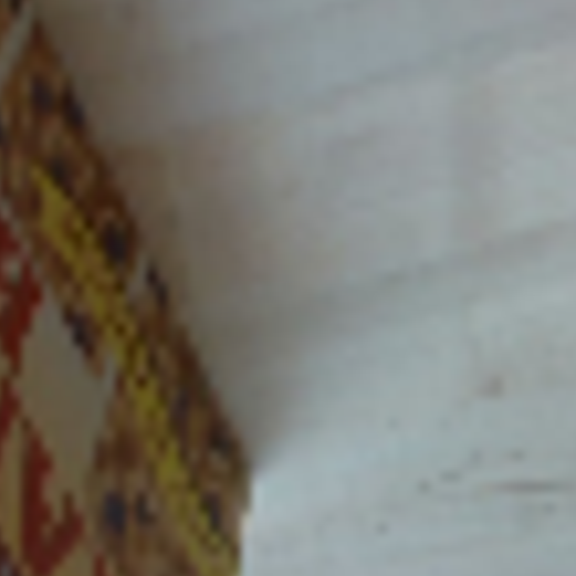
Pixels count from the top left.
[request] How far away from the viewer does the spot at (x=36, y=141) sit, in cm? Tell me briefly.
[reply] The spot at (x=36, y=141) has a depth from the camera of 27.1 cm.
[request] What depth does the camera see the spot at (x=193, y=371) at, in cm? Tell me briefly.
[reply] Seen from the camera, the spot at (x=193, y=371) lies at a depth of 30.7 cm.
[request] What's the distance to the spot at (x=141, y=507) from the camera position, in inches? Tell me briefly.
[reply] The spot at (x=141, y=507) appears at a camera distance of 10.4 in.
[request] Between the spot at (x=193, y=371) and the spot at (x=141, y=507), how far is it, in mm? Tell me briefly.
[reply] Going straight from the spot at (x=141, y=507) to the spot at (x=193, y=371) covers 47 mm.
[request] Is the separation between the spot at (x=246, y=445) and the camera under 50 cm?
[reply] Yes
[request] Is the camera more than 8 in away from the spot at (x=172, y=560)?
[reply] Yes
